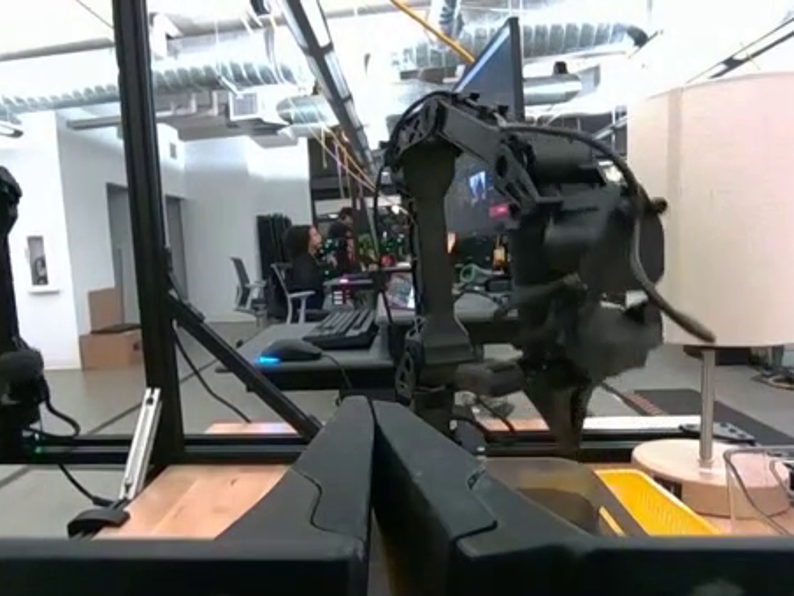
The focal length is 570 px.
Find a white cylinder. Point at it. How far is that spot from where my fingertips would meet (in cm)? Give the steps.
Where the fingertips would meet: pixel (375, 416), depth ≈ 10.9 cm
White cylinder: pixel (721, 143), depth ≈ 50.4 cm
Ahead = object depth - fingertip depth = 50.4 - 10.9 = 39.5 cm
Right of the fingertips ≈ 34.8 cm
Down from the fingertips ≈ -17.6 cm
Straight-line distance = √(ahead² + right² + down²) = √(39.5² + 34.8² + (-17.6)²) = 55.5 cm
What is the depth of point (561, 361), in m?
0.470
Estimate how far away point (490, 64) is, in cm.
108.9
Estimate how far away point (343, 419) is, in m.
0.091
